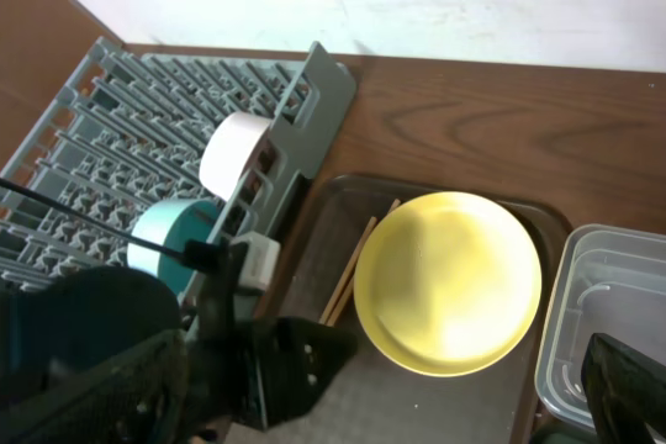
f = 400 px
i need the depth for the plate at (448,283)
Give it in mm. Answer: That's 409 millimeters.
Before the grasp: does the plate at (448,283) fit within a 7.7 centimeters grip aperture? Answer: no
